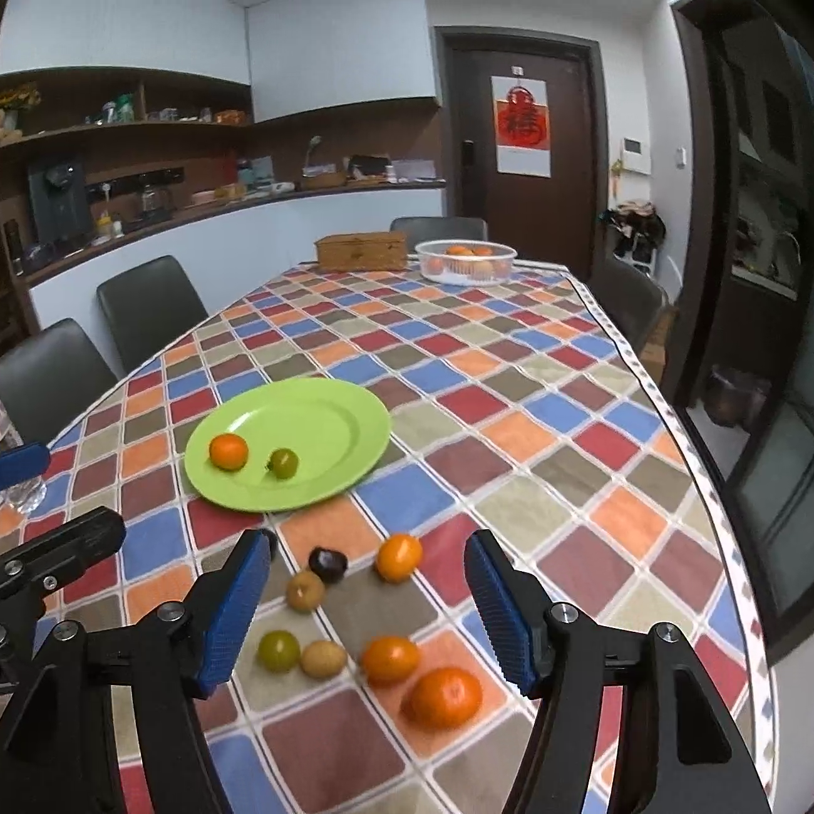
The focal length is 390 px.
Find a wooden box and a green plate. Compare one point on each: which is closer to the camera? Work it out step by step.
Wooden box: at (362, 251), depth ≈ 98.7 cm
Green plate: at (337, 414), depth ≈ 43.6 cm
Depths: 43.6 < 98.7
Answer: green plate
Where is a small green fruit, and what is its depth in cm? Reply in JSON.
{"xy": [283, 464], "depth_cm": 34.9}
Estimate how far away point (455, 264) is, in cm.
81.5
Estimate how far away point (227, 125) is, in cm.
151.7
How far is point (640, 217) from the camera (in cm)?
141.1
